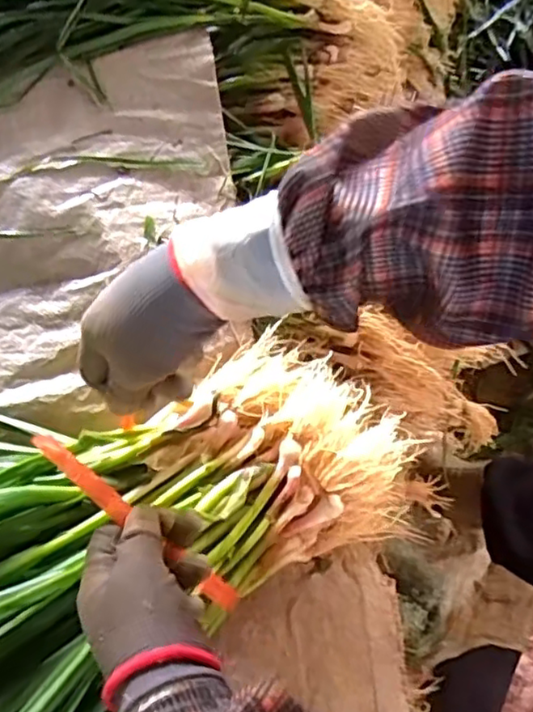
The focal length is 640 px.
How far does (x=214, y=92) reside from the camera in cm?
61.4

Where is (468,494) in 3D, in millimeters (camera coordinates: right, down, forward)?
(311, 218, 1034)

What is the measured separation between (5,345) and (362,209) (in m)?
0.381

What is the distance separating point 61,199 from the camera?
1.851 feet

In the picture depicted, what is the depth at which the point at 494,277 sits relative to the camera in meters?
0.297

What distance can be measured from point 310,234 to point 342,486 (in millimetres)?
252

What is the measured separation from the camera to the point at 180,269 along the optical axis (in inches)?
12.34

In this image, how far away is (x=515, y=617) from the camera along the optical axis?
3.693 ft

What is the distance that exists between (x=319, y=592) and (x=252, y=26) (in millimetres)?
548

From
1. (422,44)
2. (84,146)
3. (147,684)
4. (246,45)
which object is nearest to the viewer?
(147,684)

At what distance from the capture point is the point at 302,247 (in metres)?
0.300

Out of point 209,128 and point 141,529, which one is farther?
point 209,128

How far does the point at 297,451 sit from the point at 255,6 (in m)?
0.451

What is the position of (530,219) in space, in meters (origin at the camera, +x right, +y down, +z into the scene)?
(0.109, -0.057, 0.284)

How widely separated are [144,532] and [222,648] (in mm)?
196

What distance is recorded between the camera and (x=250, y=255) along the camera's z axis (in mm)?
306

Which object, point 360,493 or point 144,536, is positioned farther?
point 360,493

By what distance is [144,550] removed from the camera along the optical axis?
0.358 m

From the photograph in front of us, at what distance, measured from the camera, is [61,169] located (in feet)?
1.879

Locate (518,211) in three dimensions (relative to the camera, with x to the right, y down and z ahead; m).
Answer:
(0.104, -0.060, 0.284)

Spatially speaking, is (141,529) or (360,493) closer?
(141,529)

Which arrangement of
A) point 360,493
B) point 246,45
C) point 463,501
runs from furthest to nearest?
point 463,501, point 246,45, point 360,493

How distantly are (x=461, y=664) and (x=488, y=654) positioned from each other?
0.038m
